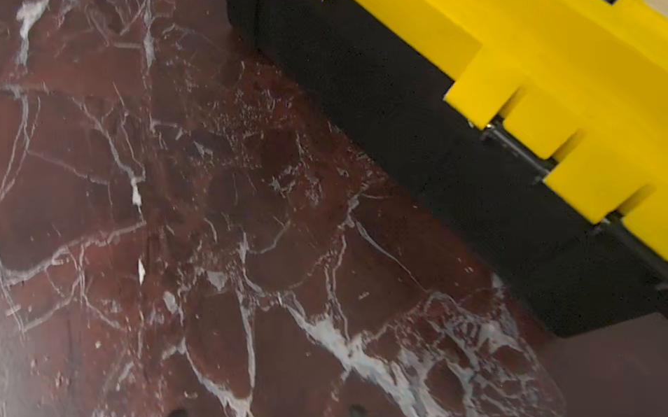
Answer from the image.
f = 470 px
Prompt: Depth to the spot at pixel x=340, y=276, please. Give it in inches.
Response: 12.5 inches

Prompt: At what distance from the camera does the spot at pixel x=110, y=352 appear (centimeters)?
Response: 27.5 centimeters

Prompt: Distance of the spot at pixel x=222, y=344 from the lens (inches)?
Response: 11.4 inches

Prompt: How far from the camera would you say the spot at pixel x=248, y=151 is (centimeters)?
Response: 34.3 centimeters

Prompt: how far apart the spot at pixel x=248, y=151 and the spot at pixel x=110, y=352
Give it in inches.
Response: 6.1 inches

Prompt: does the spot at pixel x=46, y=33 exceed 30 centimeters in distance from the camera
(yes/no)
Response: yes

